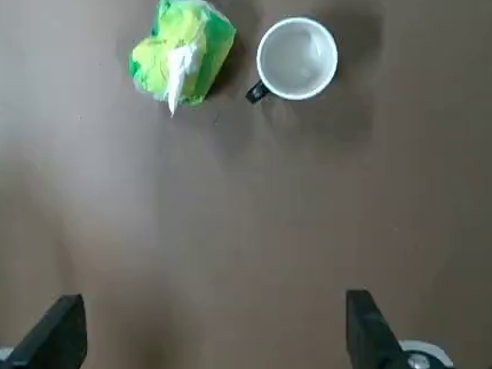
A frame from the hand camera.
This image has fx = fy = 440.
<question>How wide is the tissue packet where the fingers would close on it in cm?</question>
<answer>approximately 9.8 centimetres</answer>
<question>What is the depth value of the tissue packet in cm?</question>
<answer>approximately 52.6 centimetres</answer>
